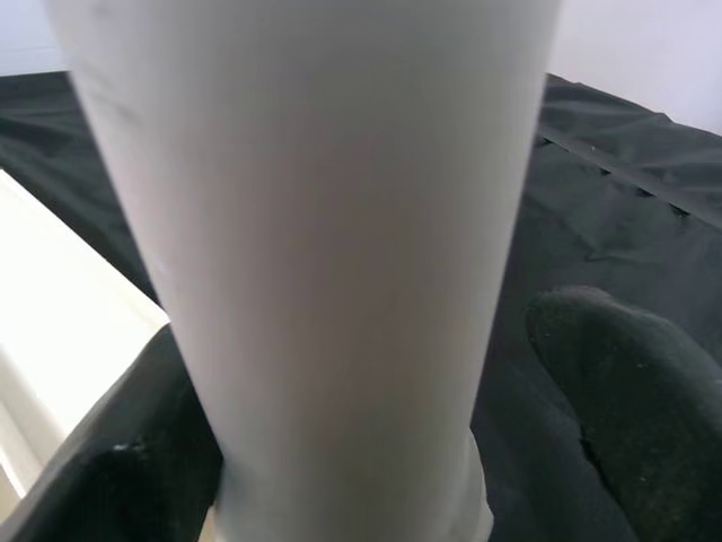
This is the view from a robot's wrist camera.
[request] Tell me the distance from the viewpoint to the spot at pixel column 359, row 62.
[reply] 4.2 centimeters
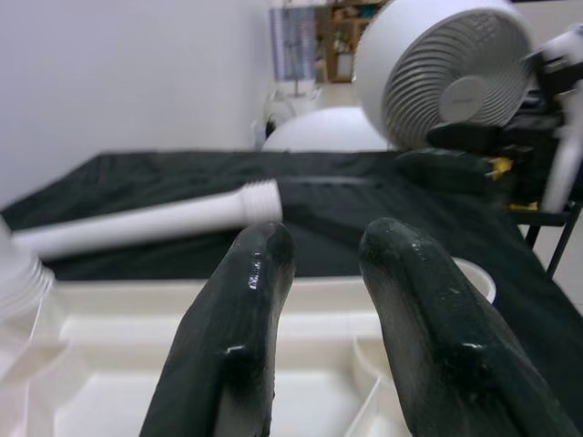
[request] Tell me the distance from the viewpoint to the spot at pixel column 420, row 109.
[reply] 54.0 centimeters
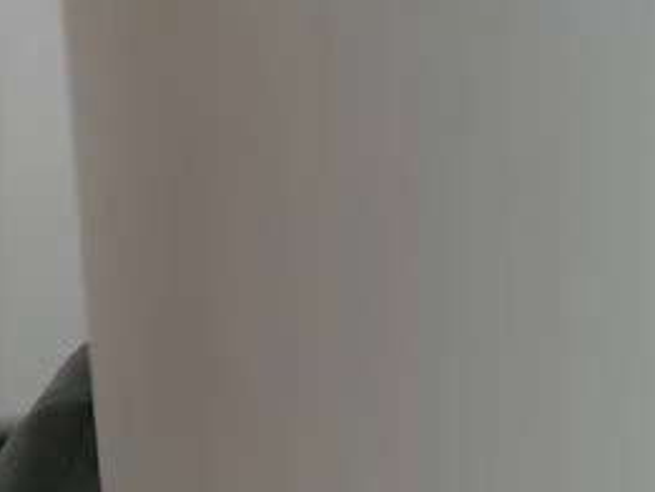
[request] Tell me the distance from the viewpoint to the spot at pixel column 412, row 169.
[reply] 5.7 centimeters
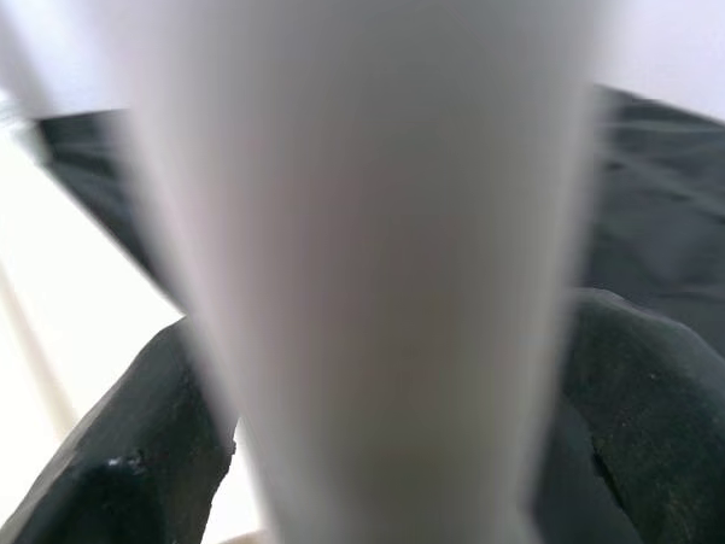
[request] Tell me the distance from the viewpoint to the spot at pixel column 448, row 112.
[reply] 6.6 centimeters
